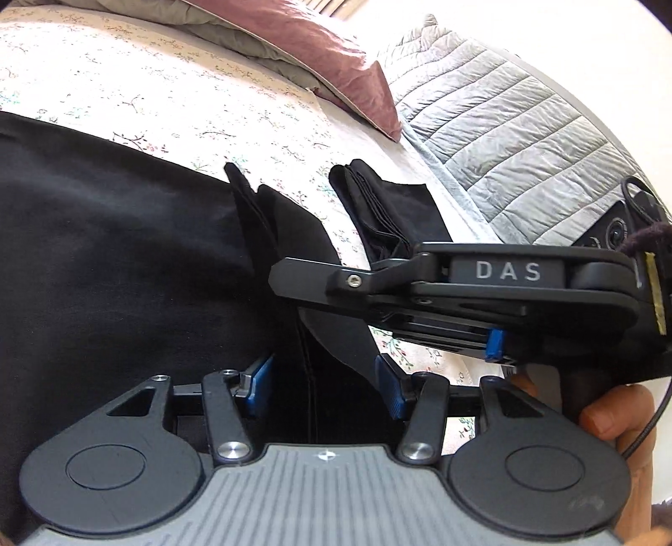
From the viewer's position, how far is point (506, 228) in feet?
2.428

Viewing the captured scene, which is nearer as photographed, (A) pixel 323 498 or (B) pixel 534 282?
(A) pixel 323 498

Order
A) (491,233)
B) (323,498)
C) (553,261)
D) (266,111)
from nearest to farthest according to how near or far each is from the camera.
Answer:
1. (323,498)
2. (553,261)
3. (266,111)
4. (491,233)

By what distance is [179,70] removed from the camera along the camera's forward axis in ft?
1.029

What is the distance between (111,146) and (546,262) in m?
0.255

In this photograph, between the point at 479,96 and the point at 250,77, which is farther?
the point at 479,96

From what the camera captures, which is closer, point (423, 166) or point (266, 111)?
point (266, 111)

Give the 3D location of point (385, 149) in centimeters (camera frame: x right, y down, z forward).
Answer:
(13.1, -31.1, 64.5)

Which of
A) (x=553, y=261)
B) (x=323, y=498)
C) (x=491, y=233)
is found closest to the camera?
(x=323, y=498)

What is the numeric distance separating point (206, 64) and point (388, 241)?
0.402 meters

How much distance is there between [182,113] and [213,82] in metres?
0.145

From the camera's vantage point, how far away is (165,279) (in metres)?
0.159

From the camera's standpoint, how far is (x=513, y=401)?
0.080 m

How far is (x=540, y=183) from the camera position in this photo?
2.248 feet

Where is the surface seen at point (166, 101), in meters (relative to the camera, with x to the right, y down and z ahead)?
(-0.169, -0.196, 0.254)

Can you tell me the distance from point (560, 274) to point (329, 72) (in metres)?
0.715

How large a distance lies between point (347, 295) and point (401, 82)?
1.324 meters

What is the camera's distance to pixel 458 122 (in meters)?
0.889

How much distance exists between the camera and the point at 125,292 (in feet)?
0.459

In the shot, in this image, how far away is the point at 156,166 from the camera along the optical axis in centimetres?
19.1

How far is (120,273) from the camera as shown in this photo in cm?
14.2

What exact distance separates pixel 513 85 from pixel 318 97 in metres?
0.747

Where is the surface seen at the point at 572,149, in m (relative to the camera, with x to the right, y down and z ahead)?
(0.722, -0.406, 0.636)
